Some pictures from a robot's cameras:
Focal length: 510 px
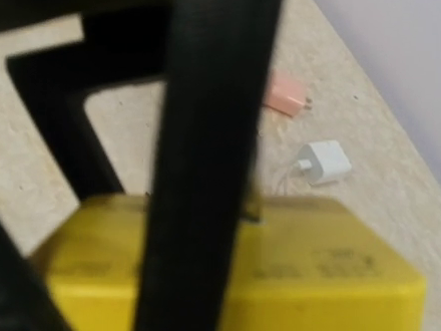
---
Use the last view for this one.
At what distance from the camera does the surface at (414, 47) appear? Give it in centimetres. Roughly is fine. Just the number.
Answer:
66
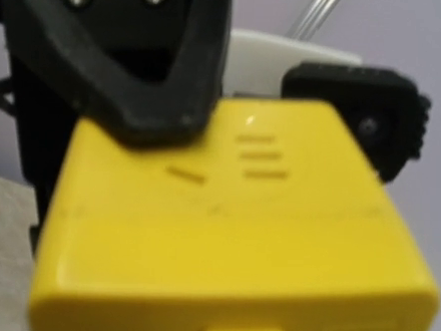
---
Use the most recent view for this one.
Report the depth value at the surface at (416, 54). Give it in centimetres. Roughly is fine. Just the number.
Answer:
80
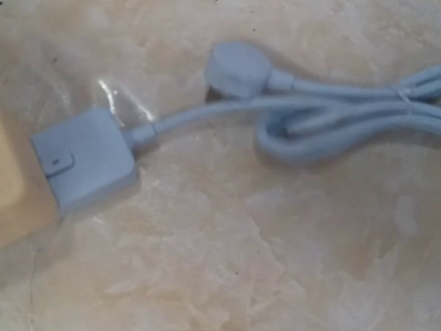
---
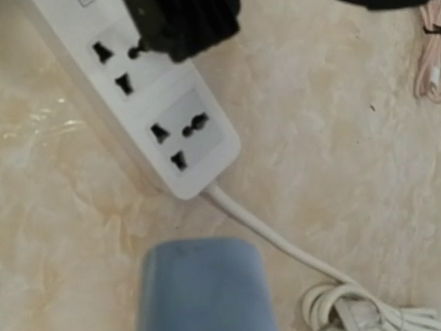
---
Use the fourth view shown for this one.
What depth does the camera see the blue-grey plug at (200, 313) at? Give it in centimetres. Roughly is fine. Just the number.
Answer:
9
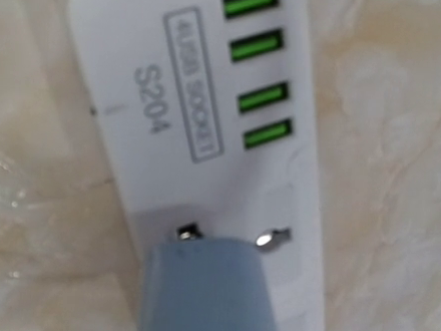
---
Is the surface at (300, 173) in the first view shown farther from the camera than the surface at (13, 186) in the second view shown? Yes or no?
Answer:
No
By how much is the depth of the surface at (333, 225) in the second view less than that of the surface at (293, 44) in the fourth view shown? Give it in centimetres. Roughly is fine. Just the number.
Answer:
25
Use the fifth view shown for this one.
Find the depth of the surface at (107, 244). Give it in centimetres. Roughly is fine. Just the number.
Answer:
15
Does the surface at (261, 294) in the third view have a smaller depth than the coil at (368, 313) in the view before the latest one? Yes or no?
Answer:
Yes
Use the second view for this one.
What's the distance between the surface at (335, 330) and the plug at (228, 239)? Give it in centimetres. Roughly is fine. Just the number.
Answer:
2
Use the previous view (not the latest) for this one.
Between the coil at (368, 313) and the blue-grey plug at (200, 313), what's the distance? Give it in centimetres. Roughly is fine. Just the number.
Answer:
36
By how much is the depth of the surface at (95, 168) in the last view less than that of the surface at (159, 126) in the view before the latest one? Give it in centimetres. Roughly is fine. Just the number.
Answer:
12
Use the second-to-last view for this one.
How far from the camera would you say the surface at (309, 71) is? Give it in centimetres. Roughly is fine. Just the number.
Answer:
34
